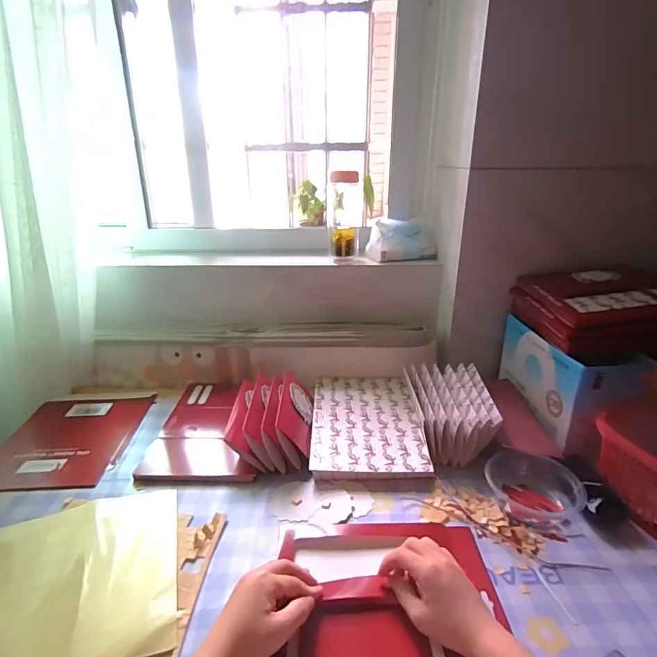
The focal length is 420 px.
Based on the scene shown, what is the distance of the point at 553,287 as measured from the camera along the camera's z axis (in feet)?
2.435

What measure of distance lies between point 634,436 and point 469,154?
0.494 metres

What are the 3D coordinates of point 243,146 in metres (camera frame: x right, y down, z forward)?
(-0.235, -0.502, 1.166)

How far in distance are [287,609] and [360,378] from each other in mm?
486

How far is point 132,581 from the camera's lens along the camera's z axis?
451 millimetres

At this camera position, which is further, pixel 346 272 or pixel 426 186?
pixel 346 272

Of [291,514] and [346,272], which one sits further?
[346,272]

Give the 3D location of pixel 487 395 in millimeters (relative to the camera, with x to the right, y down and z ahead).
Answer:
(252, 106, 669)

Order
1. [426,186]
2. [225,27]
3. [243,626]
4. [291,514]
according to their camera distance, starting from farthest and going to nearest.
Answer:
[225,27] → [426,186] → [291,514] → [243,626]

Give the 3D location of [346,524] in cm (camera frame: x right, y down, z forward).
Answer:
(2.2, 24.6, 53.1)

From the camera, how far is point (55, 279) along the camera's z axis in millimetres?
731

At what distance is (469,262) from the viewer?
30.21 inches

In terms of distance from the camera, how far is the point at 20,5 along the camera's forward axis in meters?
0.603

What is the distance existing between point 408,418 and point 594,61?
2.467ft

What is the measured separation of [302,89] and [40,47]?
0.659 meters

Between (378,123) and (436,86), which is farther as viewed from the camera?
(378,123)

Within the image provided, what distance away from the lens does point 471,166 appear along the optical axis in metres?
0.707

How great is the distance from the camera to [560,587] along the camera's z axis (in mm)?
454

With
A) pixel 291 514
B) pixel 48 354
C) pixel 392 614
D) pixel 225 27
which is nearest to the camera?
pixel 392 614

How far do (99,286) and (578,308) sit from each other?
2.679 ft

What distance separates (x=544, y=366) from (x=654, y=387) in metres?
0.140

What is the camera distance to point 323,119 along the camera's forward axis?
116.9 centimetres

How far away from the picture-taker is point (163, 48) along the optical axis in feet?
2.856
